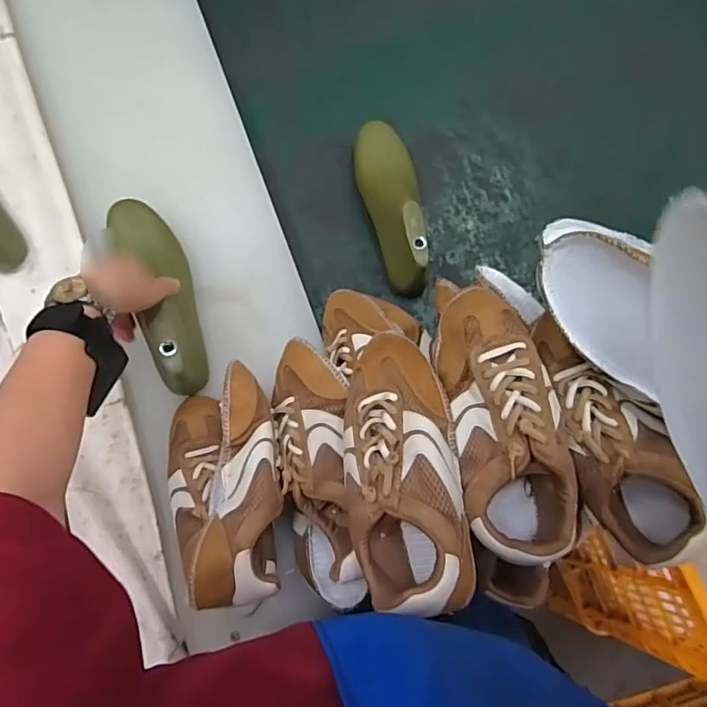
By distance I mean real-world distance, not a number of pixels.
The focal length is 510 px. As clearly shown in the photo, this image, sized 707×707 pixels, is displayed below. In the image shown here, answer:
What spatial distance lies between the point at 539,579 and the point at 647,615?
0.49 metres

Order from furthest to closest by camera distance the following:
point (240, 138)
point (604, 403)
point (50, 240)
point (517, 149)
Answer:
point (517, 149) → point (240, 138) → point (50, 240) → point (604, 403)

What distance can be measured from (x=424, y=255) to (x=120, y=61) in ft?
1.55

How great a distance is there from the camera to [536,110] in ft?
2.62

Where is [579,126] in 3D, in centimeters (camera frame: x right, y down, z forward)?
(32.6, -32.7, 79.5)

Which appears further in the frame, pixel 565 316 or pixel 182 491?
pixel 182 491

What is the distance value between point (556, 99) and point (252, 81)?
17.45 inches

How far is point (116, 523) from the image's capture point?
1.693 feet

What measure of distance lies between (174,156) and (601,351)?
53.7 centimetres

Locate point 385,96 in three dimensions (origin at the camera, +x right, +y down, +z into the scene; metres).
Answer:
(0.044, -0.369, 0.774)

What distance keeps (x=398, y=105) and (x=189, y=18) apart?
30.1 centimetres

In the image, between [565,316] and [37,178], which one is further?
[37,178]

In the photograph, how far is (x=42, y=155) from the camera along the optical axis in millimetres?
622

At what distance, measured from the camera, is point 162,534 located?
1.704 feet

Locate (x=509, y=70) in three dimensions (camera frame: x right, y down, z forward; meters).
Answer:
(0.230, -0.419, 0.815)

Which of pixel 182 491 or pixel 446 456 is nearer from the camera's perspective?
pixel 446 456

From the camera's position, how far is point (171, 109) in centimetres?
67.1

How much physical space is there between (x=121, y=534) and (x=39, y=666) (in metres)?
0.34

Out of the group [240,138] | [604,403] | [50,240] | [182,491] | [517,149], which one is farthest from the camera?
[517,149]

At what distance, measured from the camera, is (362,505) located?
39.9 cm

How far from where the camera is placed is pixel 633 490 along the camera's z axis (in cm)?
44.5

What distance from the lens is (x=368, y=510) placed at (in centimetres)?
39.4

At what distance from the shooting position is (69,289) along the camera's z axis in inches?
15.66
